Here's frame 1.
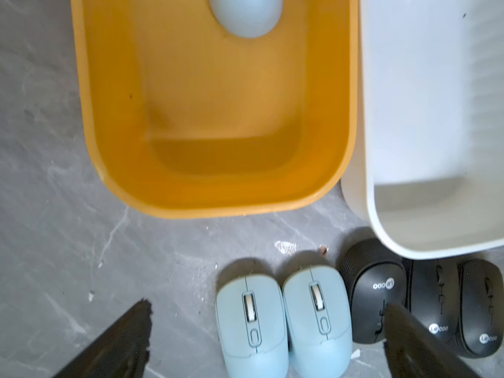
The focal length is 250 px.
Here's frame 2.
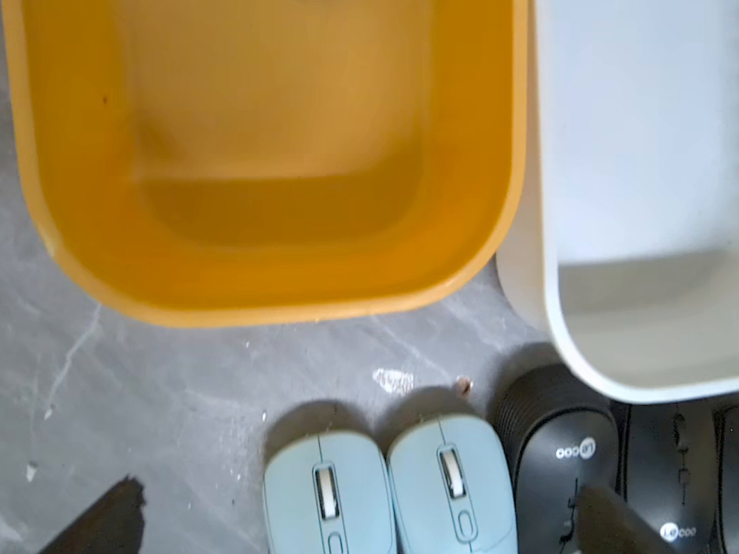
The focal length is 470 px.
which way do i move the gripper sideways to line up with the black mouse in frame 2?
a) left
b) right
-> b
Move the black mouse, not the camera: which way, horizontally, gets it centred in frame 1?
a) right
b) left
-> b
